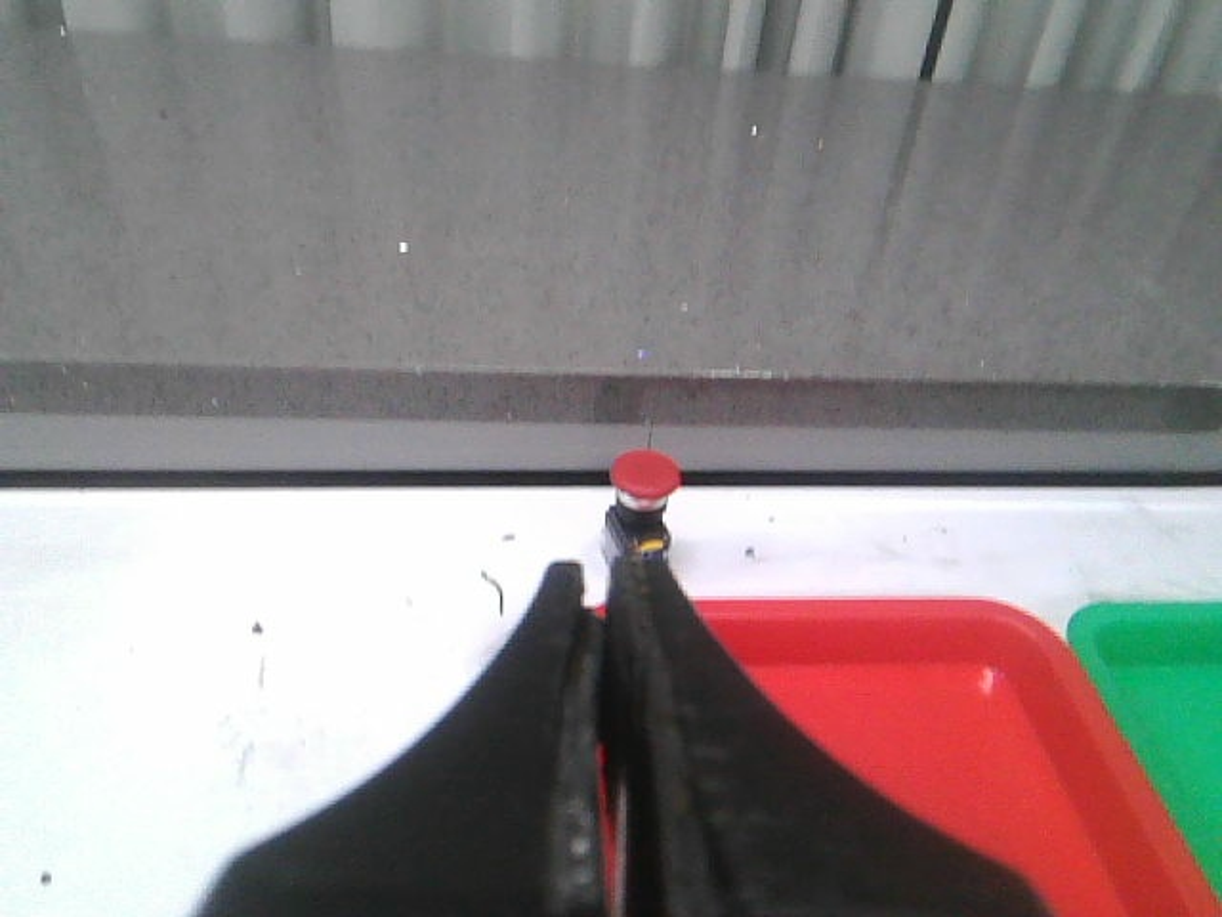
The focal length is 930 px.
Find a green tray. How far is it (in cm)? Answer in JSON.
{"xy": [1152, 658], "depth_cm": 51.3}
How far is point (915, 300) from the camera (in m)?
0.641
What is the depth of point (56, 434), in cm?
54.8
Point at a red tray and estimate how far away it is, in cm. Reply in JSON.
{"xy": [951, 702], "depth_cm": 48.6}
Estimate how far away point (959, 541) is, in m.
0.590
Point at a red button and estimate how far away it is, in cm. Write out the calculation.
Location: (642, 472)
Edges: (611, 474), (678, 474)
Span in pixels = 678 - 611 = 67 px
True span ~ 3.6 cm
Depth = focal length * true span / span in pixels = 930 * 3.6 / 67 = 50.0 cm
